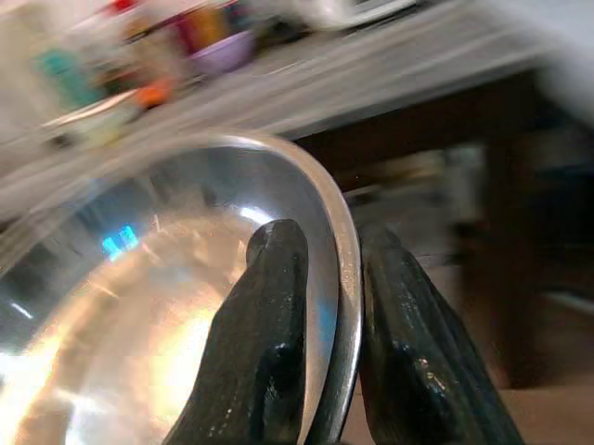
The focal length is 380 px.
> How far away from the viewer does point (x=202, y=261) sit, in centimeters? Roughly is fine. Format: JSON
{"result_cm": 16}
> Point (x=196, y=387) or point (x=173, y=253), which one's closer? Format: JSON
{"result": "point (x=196, y=387)"}
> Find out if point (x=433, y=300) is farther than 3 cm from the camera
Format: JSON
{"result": true}
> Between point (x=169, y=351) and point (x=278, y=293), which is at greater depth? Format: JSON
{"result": "point (x=169, y=351)"}
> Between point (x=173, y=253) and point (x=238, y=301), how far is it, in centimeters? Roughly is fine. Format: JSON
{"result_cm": 11}
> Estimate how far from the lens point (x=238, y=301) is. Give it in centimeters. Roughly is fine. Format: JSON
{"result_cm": 7}
